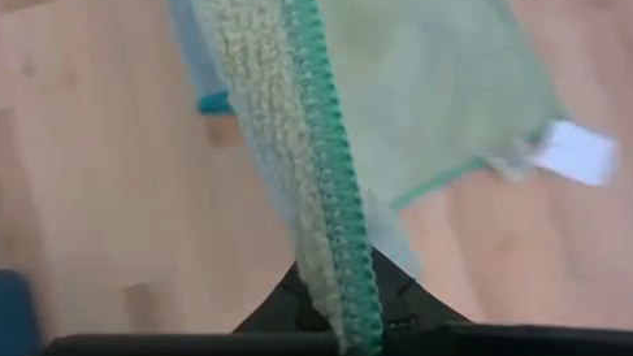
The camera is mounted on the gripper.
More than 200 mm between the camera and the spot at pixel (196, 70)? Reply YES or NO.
YES
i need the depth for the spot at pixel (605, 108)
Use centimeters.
31.7
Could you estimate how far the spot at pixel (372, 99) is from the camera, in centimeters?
31.1
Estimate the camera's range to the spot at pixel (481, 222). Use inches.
12.0
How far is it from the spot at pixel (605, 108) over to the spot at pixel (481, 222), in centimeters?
12.4
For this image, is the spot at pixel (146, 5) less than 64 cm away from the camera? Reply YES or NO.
YES
